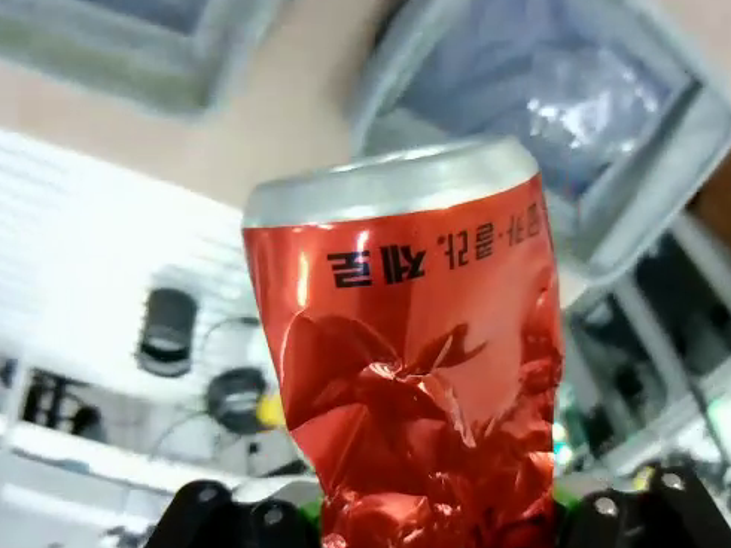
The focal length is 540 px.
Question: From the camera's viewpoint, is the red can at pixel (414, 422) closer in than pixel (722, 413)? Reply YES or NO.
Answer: YES

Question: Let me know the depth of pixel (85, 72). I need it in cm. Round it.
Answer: 33 cm

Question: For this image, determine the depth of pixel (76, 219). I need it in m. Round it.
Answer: 0.64 m

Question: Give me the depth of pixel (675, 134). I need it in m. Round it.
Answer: 0.43 m

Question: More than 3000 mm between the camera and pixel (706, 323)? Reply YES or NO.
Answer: NO

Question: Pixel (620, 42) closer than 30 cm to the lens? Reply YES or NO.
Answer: NO

